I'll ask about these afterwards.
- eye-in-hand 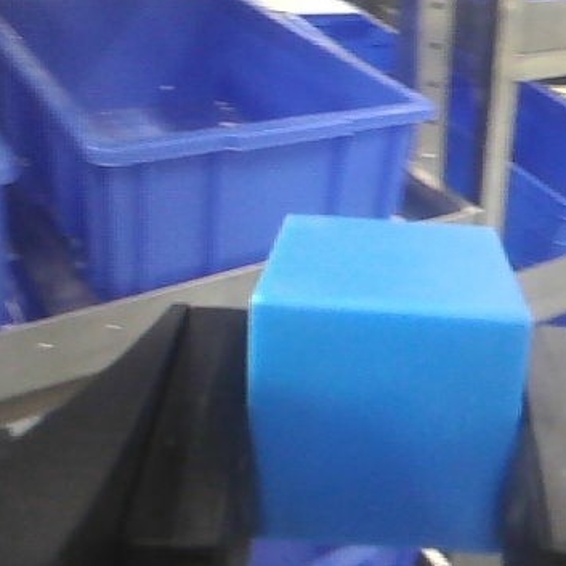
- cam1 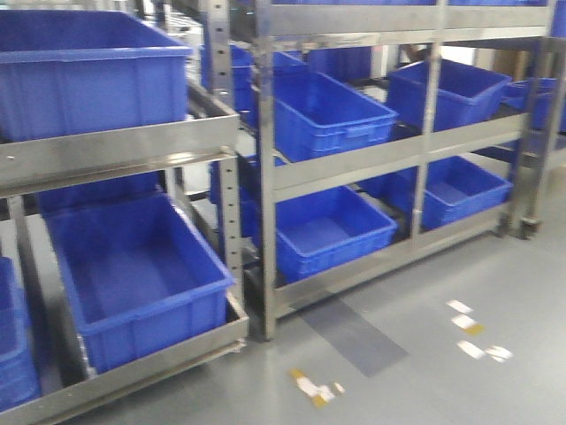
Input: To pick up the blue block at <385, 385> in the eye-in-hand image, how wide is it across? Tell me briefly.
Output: I'd put it at 3.2 cm.
